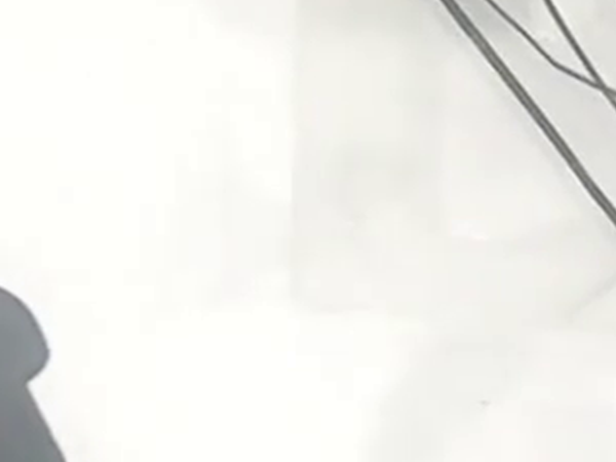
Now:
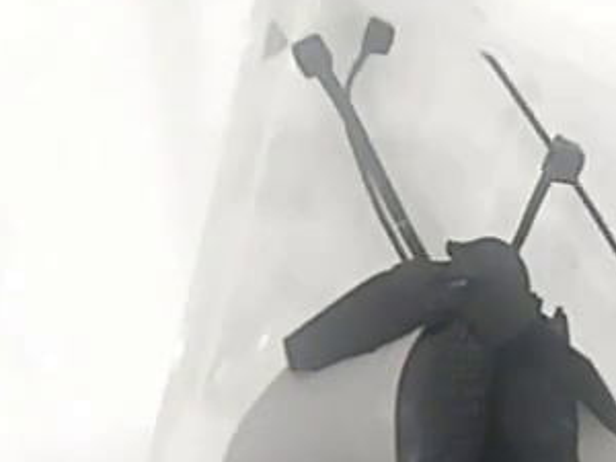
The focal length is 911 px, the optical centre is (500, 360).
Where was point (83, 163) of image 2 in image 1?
[212, 23]
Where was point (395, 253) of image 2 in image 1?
[469, 47]
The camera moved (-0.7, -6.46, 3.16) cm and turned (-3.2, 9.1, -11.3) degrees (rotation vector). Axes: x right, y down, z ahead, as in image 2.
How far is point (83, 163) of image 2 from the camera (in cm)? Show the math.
Match in image 1: (212, 23)
Lens distortion: small
With the camera's turn undone = (212, 23) rotated by (3.2, -9.1, 11.3) degrees = (120, -129)
Shift in y = -129 - 163 = -292 px
Pixels from centre = -129 - 360 = -489 px
Depth = (focal length * move down - pixels from centre * move ahead) / shift = (911 * (-6.46) - (-489) * 3.16) / (-292) = (-5885.06 - (-1545.24)) / (-292) = -4339.82 / (-292) = 14.9 cm
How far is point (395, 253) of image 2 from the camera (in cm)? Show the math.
Match in image 1: (469, 47)
Lens distortion: small
With the camera's turn undone = (469, 47) rotated by (3.2, -9.1, 11.3) degrees = (391, -30)
Shift in y = -30 - 253 = -283 px
Pixels from centre = -30 - 360 = -390 px
Depth = (focal length * move down - pixels from centre * move ahead) / shift = (911 * (-6.46) - (-390) * 3.16) / (-283) = (-5885.06 - (-1232.4)) / (-283) = -4652.66 / (-283) = 16.4 cm
